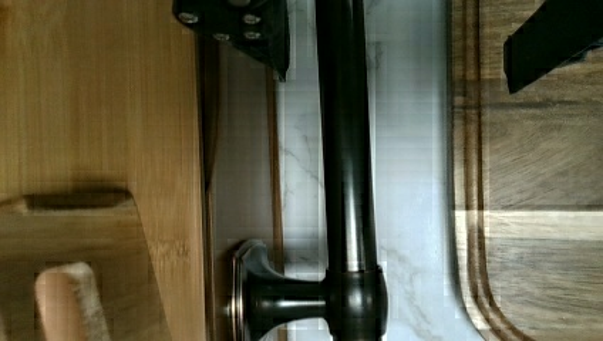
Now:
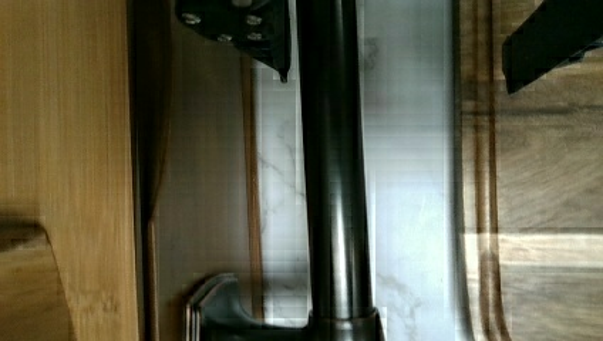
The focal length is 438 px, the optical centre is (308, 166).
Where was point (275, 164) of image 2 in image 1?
[293, 151]
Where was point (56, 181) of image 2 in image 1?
[140, 158]
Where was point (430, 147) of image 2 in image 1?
[426, 138]
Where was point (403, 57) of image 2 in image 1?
[403, 60]
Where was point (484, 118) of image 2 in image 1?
[472, 112]
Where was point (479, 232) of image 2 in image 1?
[468, 209]
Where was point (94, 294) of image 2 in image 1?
[170, 243]
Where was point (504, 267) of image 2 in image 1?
[488, 239]
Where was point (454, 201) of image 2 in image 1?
[447, 183]
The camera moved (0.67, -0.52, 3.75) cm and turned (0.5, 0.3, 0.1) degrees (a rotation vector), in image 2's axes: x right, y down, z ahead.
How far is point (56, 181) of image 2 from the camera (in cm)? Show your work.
Same point in image 1: (140, 158)
Lens distortion: small
Without the rotation = (140, 158) rotated by (-0.5, -0.3, -0.1) degrees = (137, 162)
Shift in x = 137 - 56 = 81 px
Pixels from centre = 137 - 308 = -171 px
Depth = (focal length * move right - pixels from centre * move ahead) / shift = (438 * 0.67 - (-171) * 3.75) / 81 = (293.46 - (-641.25)) / 81 = 934.71 / 81 = 11.5 cm
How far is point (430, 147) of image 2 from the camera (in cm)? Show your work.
Same point in image 1: (426, 138)
Lens distortion: small
Without the rotation = (426, 138) rotated by (-0.5, -0.3, -0.1) degrees = (423, 142)
Shift in x = 423 - 430 = -7 px, too small to triangulate
Depth ≈ 22.5 cm
